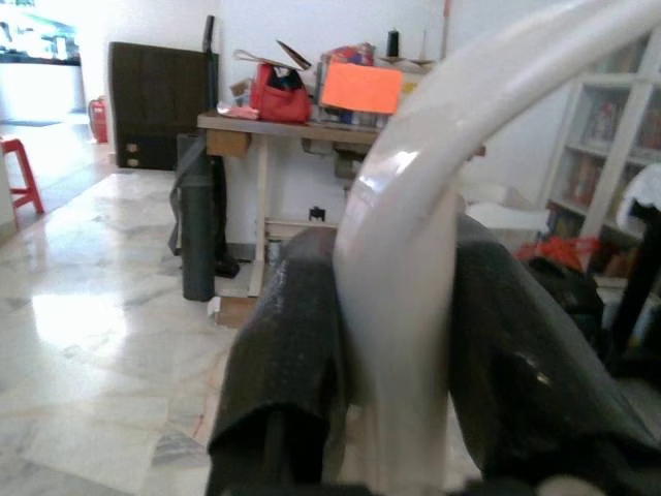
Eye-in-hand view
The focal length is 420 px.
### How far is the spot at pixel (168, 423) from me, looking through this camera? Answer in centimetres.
104.2 cm

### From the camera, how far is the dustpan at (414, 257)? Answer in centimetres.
6.2 cm

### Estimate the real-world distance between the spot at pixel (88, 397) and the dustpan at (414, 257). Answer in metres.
1.274 m

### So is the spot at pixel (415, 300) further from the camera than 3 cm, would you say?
yes

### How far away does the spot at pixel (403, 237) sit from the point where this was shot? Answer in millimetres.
61 mm

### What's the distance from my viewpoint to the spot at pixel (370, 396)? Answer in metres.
0.073 m

